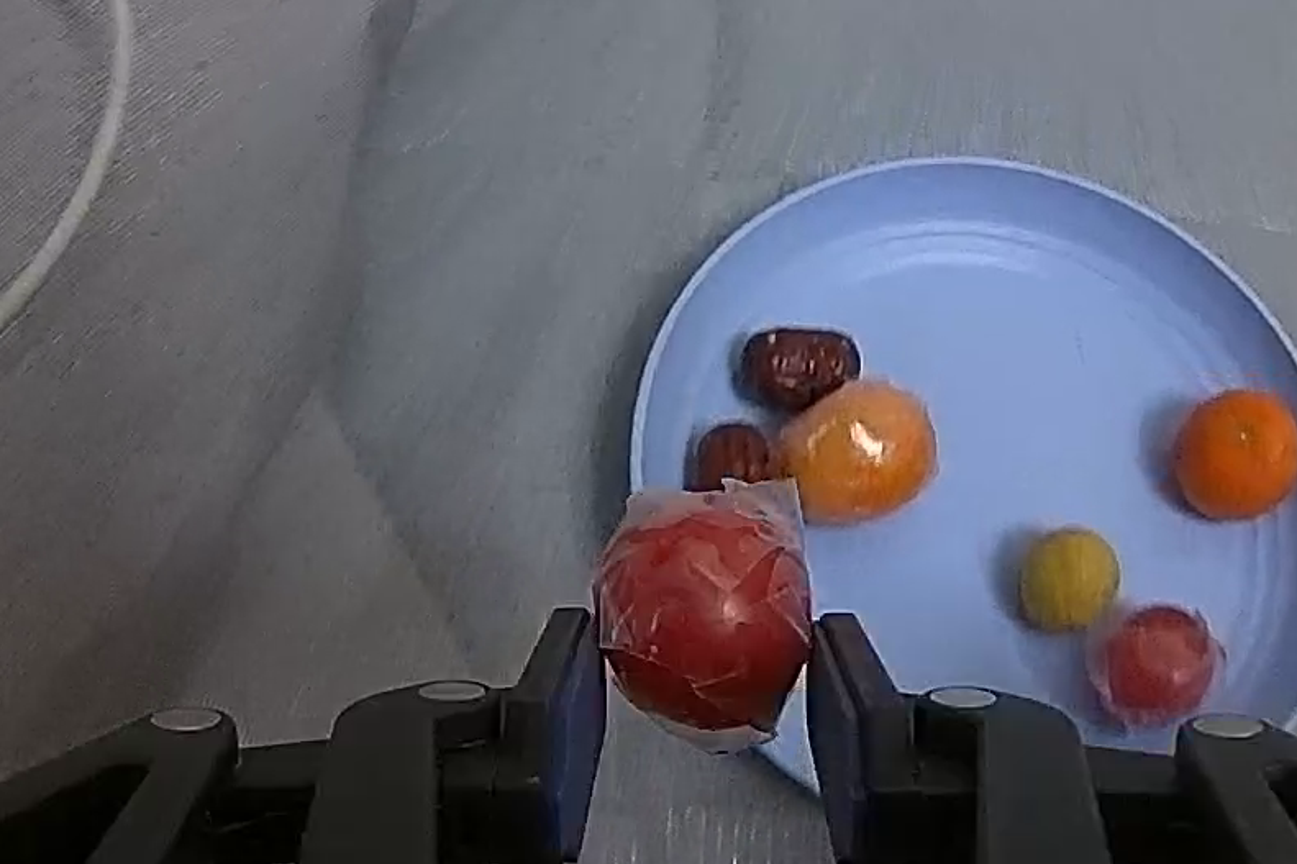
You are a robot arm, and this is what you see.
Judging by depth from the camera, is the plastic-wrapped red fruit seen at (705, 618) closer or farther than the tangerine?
Closer.
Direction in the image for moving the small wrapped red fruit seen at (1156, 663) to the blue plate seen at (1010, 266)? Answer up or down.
Up.
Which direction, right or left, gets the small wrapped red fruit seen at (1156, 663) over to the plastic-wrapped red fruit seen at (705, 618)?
Left.
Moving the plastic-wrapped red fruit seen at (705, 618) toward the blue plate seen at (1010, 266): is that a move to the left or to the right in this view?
Right.
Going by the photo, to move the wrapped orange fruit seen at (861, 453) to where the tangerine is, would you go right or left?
Right.
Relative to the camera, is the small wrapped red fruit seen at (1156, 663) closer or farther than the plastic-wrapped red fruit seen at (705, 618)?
Farther.
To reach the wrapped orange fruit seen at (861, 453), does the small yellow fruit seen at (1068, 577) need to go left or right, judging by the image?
Left.
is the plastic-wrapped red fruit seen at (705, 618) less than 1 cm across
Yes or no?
No.
